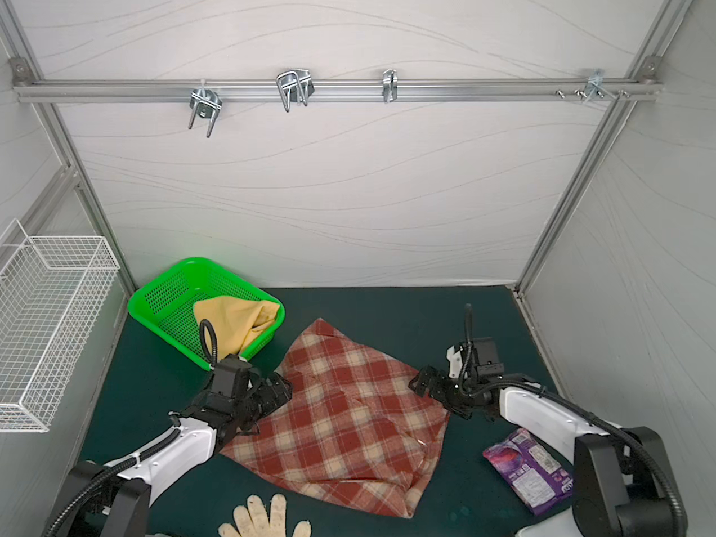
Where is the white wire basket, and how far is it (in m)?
(1, 354), 0.696 m
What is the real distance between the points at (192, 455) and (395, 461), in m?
0.468
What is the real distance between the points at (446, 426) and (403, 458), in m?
0.137
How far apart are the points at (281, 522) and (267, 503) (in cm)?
4.8
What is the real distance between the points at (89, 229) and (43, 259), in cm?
28.5
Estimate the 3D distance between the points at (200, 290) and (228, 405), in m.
0.603
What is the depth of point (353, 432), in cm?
94.1
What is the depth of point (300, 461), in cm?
89.7
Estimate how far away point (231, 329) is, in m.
1.048
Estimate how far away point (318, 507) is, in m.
0.840
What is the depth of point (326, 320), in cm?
113.6
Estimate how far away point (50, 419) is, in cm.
61.3
